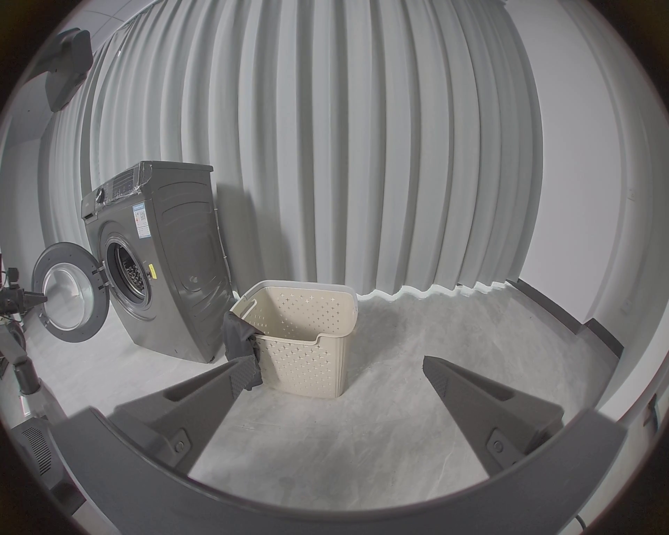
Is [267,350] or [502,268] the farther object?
[502,268]

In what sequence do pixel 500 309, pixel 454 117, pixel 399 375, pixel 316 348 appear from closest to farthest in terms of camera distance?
pixel 316 348 < pixel 399 375 < pixel 454 117 < pixel 500 309

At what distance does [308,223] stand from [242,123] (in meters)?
0.701

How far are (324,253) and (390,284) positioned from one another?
48.9 centimetres

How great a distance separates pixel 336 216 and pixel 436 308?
863 mm

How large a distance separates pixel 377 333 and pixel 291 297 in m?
0.503

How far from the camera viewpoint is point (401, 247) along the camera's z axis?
3.498 ft

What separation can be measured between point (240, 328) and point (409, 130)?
1.155 meters

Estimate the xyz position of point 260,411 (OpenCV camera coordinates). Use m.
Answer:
(-0.275, 0.528, 0.517)

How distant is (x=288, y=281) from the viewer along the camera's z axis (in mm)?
685

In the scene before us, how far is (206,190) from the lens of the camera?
2.250 ft

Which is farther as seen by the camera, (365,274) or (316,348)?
(365,274)

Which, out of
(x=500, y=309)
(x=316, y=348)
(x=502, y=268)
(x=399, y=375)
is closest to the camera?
(x=316, y=348)

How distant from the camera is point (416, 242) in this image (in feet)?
3.630

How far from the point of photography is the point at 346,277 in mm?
1203

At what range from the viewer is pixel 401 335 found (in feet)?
2.894

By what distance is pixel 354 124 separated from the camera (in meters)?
0.803

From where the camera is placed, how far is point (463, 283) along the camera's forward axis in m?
1.224

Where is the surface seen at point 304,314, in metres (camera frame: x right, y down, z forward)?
(-0.127, 0.196, 0.726)

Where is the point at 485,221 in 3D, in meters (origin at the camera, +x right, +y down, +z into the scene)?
(0.998, -0.303, 0.975)

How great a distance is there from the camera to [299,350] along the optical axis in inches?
18.59

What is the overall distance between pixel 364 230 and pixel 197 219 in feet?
2.793
